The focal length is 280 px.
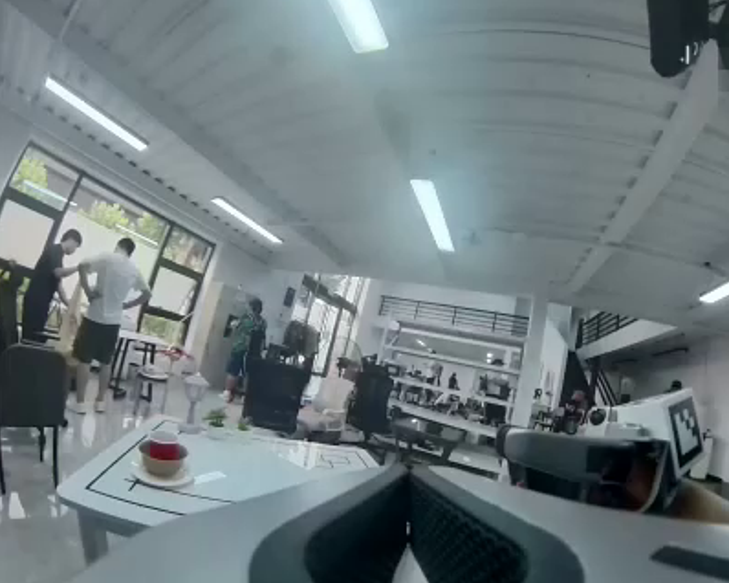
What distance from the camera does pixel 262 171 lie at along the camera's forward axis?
3.120 metres

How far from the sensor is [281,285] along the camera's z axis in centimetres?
590.4

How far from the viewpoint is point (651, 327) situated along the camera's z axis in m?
3.511

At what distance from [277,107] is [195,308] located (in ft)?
13.089

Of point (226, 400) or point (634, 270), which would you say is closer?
point (634, 270)

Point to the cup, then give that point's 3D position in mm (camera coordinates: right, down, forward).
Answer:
[163, 450], at (-447, 321, 483)

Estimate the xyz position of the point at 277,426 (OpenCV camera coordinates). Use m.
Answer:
(-0.765, 1.115, 2.156)

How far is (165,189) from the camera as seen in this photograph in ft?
12.804

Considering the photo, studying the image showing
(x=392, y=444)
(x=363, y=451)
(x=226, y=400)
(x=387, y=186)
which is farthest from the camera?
(x=226, y=400)

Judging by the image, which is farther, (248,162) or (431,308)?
(431,308)

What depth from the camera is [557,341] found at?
16.156ft

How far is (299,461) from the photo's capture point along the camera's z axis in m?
0.785

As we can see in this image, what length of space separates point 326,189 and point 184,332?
12.251 ft

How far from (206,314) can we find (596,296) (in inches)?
245.20

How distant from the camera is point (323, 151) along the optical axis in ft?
8.460

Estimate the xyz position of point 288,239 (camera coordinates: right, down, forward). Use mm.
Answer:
(-1258, -874, 4624)

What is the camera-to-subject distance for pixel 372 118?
2.043 metres

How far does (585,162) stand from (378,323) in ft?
13.014
